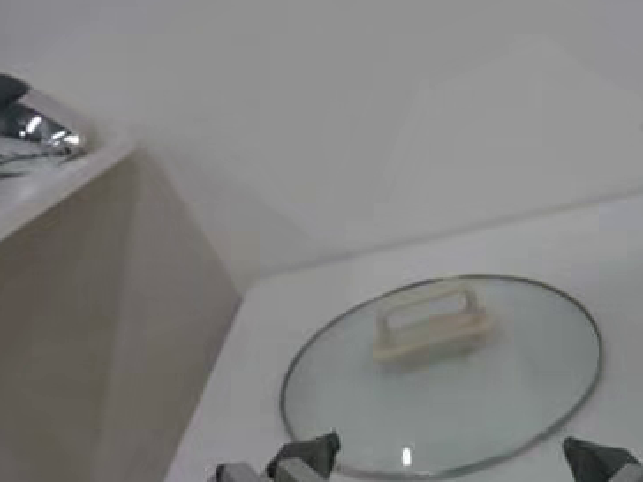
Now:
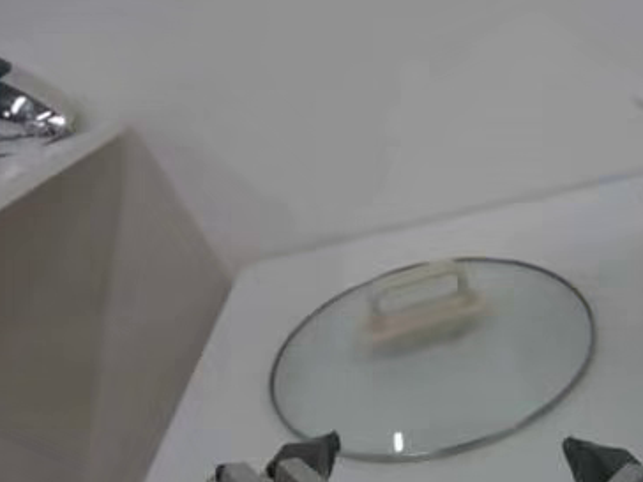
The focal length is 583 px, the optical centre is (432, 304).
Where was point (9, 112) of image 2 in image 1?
[25, 131]
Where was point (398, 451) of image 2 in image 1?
[406, 466]
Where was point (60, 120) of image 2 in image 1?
[75, 140]
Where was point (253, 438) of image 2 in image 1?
[264, 455]
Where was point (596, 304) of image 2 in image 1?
[603, 322]
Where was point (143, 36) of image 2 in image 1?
[157, 56]
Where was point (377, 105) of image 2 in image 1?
[385, 123]
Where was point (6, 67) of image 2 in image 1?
[23, 89]
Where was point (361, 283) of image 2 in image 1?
[369, 299]
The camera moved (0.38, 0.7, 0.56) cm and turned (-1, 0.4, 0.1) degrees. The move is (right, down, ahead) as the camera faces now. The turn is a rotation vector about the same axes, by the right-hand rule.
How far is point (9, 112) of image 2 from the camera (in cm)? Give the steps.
Same point in image 1: (25, 131)
Lens distortion: small
Without the rotation = (25, 131) rotated by (1, -0.4, -0.1) degrees = (16, 120)
Disparity in y = 120 - 112 = 8 px, too small to triangulate
Depth: about 57.4 cm
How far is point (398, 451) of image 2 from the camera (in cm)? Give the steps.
Same point in image 1: (406, 466)
Lens distortion: small
Without the rotation = (406, 466) rotated by (1, -0.4, -0.1) degrees = (402, 455)
Disparity in x = 402 - 398 = 4 px, too small to triangulate
Depth: about 39.9 cm
